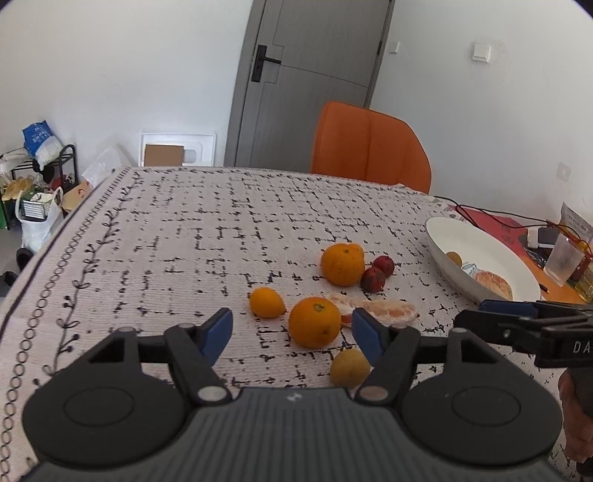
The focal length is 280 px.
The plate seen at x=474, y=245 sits fifteen inches from the camera.
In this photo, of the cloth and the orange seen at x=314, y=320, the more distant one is the cloth.
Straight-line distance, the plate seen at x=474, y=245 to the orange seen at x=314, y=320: fourteen inches.
